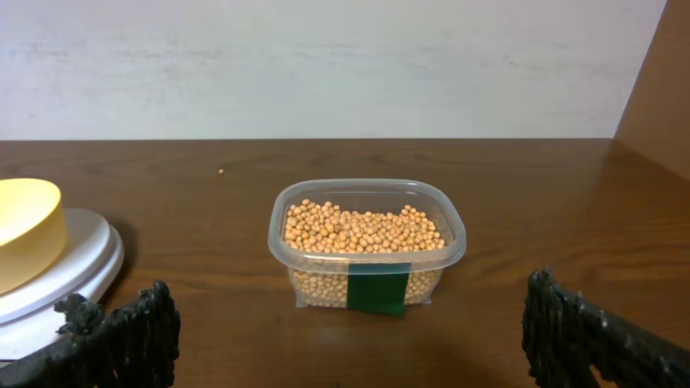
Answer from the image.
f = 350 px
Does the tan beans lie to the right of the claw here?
yes
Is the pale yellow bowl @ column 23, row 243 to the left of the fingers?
yes
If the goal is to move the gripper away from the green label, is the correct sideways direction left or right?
left
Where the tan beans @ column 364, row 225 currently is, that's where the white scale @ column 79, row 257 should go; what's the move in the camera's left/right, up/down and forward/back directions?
right by 0.246m, up by 0.025m, forward by 0.022m
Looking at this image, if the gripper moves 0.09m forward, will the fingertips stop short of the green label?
yes
